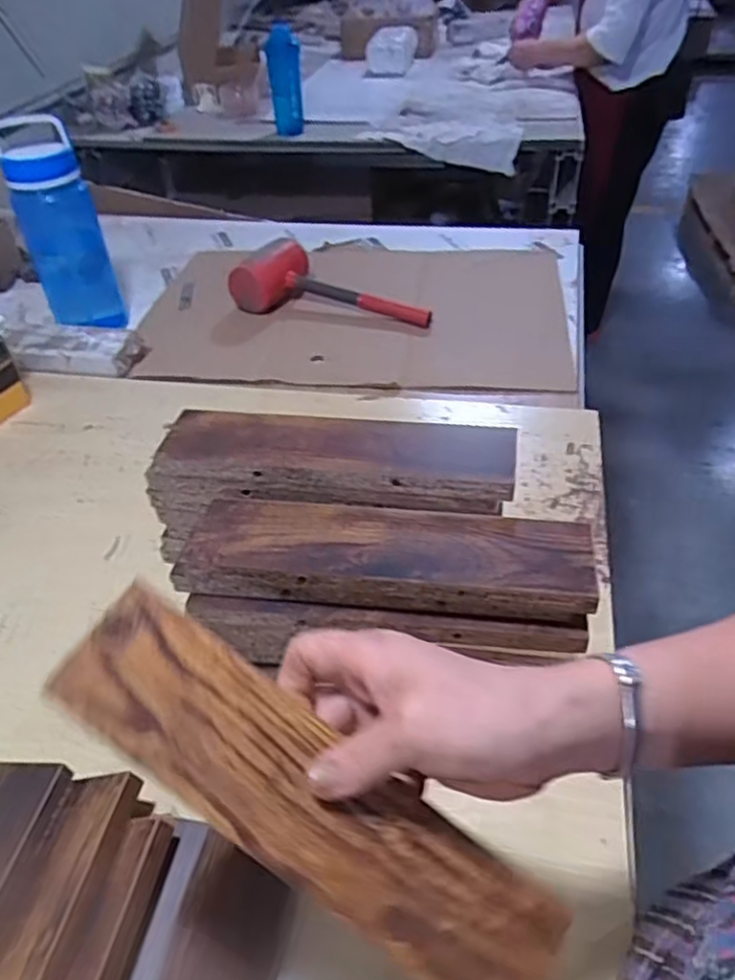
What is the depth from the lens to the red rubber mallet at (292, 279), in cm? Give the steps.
Edge pixels: (229, 294), (432, 312)
Real size across the line of sight ≈ 32.8 cm
Size in pixels = √((432 − 229)² + (312 − 294)²) = 204 px
Focal length ≈ 690 px
Depth = focal length × real size ÷ size in pixels = 690 × 32.8 ÷ 204 = 110.9 cm
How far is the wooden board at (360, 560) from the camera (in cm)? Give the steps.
Edge pixels: (185, 544), (597, 578)
Real size across the line of sight ≈ 26.1 cm
Size in pixels = √((597 − 185)² + (578 − 544)²) = 413 px
Depth = focal length × real size ÷ size in pixels = 690 × 26.1 ÷ 413 = 43.6 cm
